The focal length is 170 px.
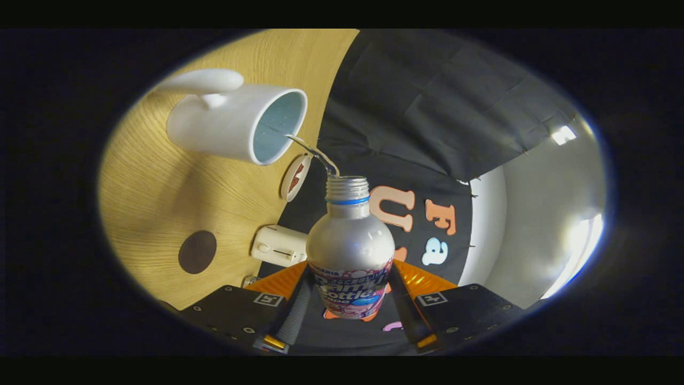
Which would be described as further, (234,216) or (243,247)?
(243,247)

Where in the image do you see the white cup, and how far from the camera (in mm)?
(235, 120), 70 mm

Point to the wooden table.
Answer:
(160, 182)

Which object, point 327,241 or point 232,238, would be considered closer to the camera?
point 327,241

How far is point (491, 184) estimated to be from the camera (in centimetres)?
144.6

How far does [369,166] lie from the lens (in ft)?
3.153

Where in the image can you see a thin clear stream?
(312, 149)

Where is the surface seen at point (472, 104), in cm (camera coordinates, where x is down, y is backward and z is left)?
(-47.9, -50.1, -54.9)

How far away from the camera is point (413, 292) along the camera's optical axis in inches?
3.40

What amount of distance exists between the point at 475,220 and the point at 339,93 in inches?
64.37

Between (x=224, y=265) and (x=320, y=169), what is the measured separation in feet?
2.383

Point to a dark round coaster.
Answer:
(197, 251)

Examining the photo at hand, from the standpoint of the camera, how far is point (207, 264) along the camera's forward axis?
199 mm

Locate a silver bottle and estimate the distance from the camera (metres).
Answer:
(350, 240), 0.104 metres

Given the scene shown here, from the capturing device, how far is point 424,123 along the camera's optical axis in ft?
2.267

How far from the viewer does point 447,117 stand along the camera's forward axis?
61.8 cm

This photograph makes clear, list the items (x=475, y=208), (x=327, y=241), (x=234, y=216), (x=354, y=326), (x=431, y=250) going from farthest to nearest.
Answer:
1. (x=475, y=208)
2. (x=431, y=250)
3. (x=354, y=326)
4. (x=234, y=216)
5. (x=327, y=241)

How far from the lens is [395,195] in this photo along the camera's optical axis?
37.70 inches

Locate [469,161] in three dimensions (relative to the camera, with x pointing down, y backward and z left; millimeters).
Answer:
(-264, -839, -737)

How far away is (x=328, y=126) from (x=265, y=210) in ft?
1.981

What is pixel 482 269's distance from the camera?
4.487 ft

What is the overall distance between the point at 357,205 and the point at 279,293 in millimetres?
81
